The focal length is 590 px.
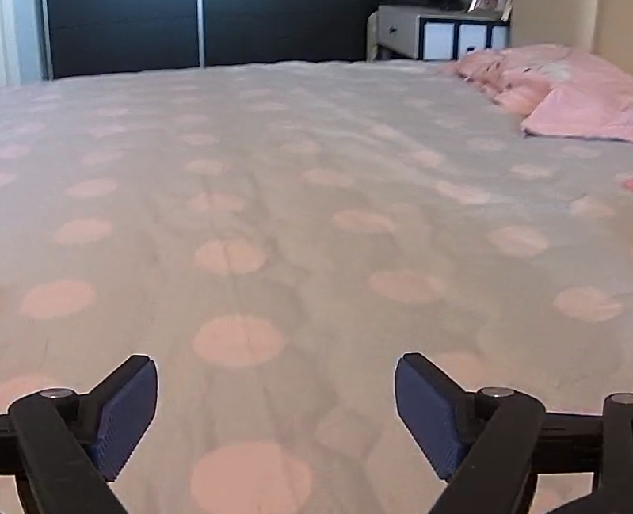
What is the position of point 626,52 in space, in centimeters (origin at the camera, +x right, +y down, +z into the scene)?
(80.8, -51.3, 131.4)

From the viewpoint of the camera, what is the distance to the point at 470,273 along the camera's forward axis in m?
0.59

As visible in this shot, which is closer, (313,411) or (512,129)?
(313,411)

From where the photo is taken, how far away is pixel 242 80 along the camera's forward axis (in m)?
1.47

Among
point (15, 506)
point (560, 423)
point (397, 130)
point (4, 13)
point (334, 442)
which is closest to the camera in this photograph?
point (560, 423)

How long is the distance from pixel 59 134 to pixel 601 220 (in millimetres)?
925

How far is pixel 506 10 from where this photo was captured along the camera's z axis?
1860mm

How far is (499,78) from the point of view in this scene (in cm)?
134.6

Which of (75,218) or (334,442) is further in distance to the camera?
(75,218)

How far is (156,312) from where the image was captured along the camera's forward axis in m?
0.51

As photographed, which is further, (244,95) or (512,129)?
(244,95)

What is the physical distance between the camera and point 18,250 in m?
0.60

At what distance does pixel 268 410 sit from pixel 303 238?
0.931ft

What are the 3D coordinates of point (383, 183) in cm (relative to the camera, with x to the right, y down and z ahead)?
(9.4, -10.2, 81.8)

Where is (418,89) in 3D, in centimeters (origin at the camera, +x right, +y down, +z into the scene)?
(25.3, -40.6, 139.8)

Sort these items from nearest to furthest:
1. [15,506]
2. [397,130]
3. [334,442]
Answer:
[15,506], [334,442], [397,130]

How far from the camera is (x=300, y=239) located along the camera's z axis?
653 mm

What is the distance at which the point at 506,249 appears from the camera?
64.4 centimetres

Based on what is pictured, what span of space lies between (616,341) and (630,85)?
0.96m

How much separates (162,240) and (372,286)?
0.24 m

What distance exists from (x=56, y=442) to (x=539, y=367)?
1.438ft

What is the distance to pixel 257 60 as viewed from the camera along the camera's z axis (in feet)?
8.28

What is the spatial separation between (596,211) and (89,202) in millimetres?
679
